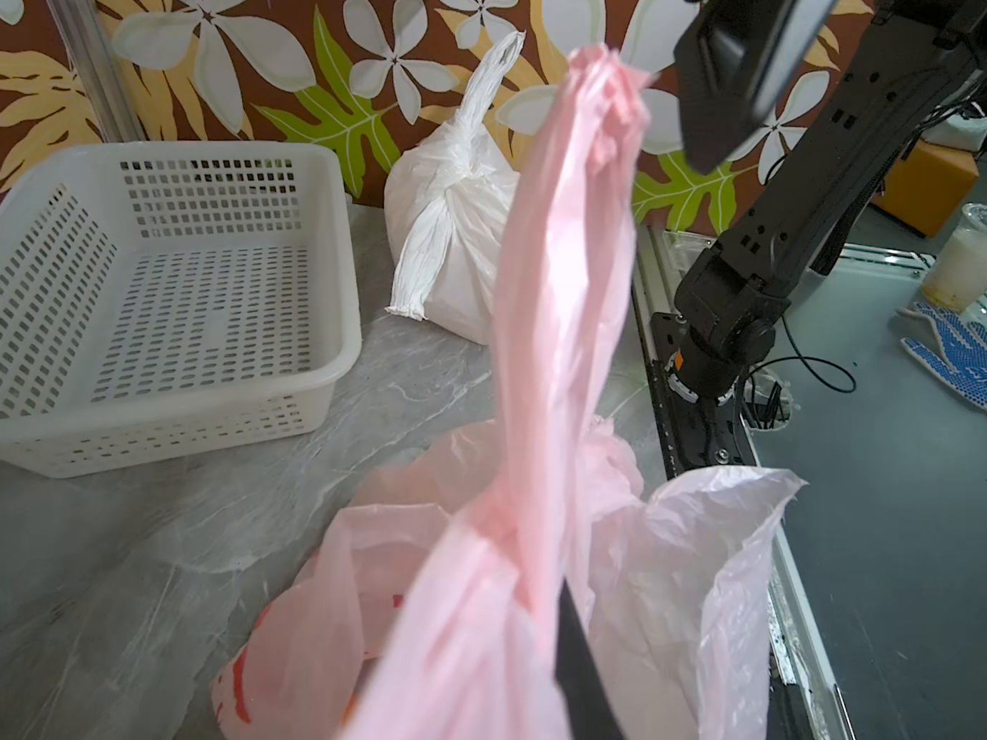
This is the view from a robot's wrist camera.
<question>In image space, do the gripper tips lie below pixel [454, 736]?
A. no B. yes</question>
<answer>A</answer>
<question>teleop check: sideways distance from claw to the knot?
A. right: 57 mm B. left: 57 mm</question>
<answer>B</answer>
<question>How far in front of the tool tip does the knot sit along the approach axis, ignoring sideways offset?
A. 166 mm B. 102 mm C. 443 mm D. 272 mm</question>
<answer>C</answer>
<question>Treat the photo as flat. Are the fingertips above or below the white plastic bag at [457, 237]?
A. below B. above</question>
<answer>A</answer>
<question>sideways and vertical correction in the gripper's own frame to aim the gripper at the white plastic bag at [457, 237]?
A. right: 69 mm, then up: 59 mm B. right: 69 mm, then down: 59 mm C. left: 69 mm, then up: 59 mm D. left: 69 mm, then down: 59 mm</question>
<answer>D</answer>
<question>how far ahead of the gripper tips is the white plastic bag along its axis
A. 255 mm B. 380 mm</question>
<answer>B</answer>
